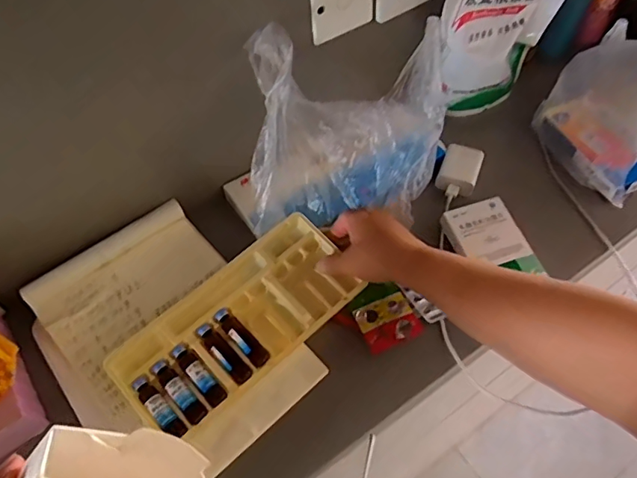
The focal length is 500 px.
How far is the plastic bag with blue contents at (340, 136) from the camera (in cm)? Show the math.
Edge pixels: (269, 23), (267, 231)
Physical size: about 21.7 cm
Size in the image = sqrt((269 - 267)^2 + (231 - 23)^2) = 208 px
Depth = focal length * physical size / size in the image = 500 * 21.7 / 208 = 52.2 cm
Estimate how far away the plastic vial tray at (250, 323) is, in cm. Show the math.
Edge pixels: (134, 408), (336, 246)
Physical size: about 26.1 cm
Size in the image = sqrt((336 - 134)^2 + (408 - 246)^2) = 259 px
Depth = focal length * physical size / size in the image = 500 * 26.1 / 259 = 50.4 cm
